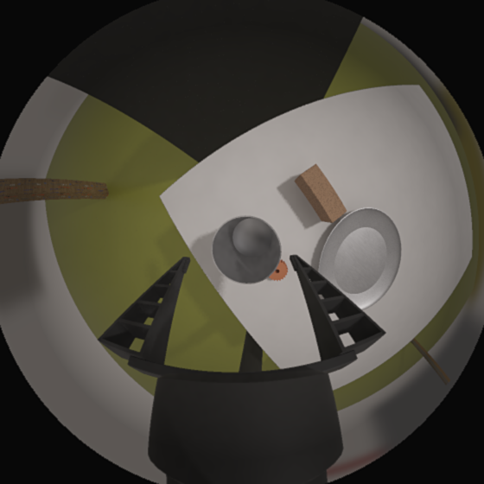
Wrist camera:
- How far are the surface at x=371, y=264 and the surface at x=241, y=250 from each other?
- 0.26 m
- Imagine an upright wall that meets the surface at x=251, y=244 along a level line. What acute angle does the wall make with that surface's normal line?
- 0°
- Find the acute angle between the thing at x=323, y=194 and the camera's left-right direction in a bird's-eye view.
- 53°
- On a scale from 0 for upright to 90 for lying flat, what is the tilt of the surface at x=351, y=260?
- 90°
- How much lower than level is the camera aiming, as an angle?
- 77°
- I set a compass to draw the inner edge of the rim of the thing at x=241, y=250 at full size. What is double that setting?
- 0.07 m
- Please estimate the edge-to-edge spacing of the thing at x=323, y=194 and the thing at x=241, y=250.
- 0.08 m
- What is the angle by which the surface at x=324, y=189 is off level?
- 0°
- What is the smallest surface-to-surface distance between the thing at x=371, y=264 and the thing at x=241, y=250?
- 0.08 m
